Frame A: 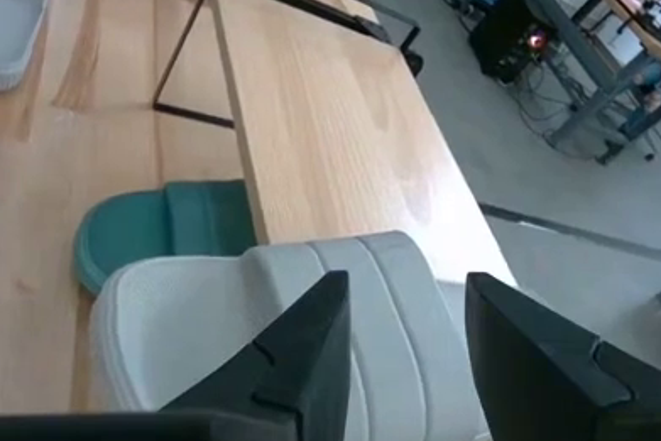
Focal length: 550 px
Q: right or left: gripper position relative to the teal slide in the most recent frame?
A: Right.
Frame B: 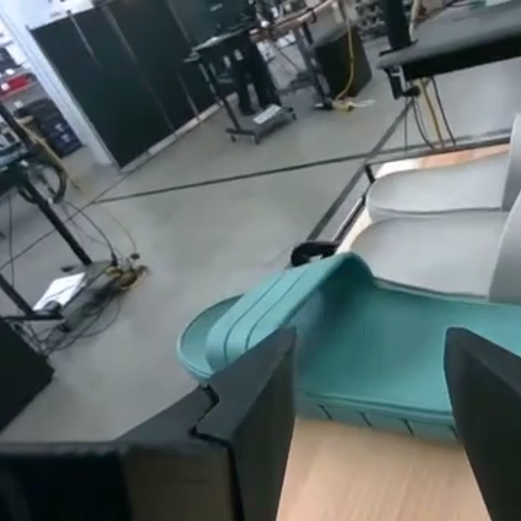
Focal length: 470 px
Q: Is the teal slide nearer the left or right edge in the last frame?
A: Right.
